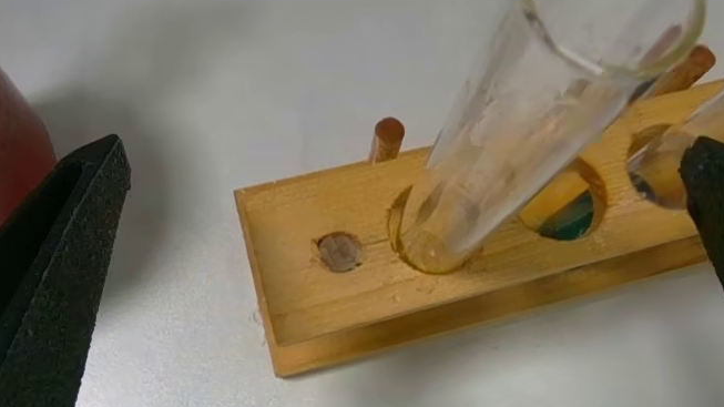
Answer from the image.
| depth to point (204, 355) (cm) | 24 |
| depth to point (247, 363) (cm) | 24 |
| depth to point (711, 369) (cm) | 25 |
| depth to point (48, 267) (cm) | 9 |
| depth to point (547, 231) (cm) | 17 |
| depth to point (399, 261) (cm) | 16 |
